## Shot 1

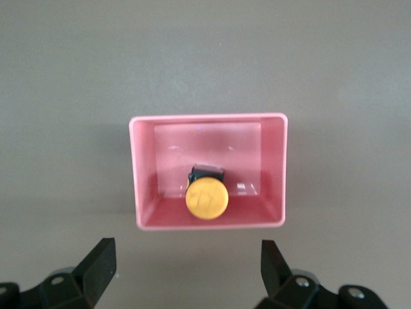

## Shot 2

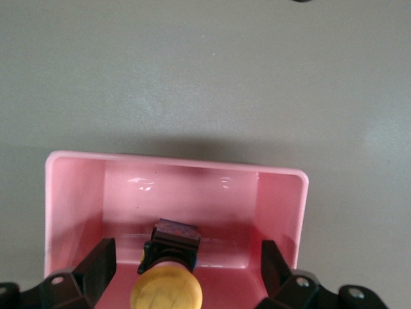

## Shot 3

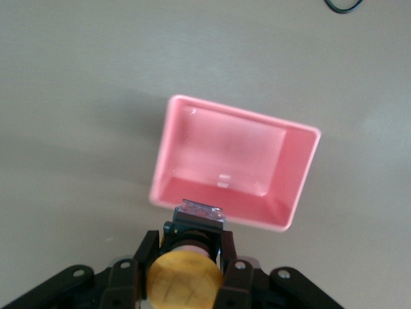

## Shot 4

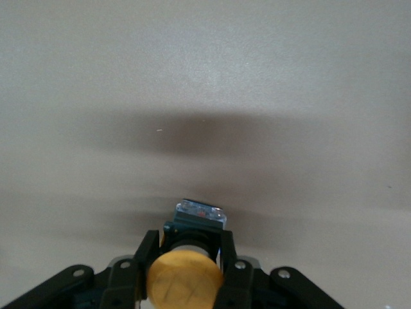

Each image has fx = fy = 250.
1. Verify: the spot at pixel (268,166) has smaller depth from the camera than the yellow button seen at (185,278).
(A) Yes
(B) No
B
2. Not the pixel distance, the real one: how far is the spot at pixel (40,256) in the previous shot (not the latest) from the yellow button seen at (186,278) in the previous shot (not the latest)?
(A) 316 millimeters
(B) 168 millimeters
A
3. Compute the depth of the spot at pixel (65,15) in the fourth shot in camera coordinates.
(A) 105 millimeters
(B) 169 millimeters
B
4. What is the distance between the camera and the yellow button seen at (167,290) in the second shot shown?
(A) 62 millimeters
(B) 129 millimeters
B
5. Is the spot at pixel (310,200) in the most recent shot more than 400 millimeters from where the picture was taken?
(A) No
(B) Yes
A
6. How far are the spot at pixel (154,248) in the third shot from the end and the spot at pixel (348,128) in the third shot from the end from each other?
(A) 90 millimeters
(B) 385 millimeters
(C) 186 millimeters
C
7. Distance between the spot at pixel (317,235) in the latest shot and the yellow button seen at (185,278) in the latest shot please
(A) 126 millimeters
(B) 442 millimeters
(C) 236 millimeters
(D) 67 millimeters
A
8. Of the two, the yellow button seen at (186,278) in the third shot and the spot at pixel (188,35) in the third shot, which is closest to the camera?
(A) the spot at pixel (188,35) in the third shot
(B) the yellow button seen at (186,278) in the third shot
B
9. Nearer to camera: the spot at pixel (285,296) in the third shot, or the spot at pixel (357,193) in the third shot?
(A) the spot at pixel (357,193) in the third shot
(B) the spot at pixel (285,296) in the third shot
B
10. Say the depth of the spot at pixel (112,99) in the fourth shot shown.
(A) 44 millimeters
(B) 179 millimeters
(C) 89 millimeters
B
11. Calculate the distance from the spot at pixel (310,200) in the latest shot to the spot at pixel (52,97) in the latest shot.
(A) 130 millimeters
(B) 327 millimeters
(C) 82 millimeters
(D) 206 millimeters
D
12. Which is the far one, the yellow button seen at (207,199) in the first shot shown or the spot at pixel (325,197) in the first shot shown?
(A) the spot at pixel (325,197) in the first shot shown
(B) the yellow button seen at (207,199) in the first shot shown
A
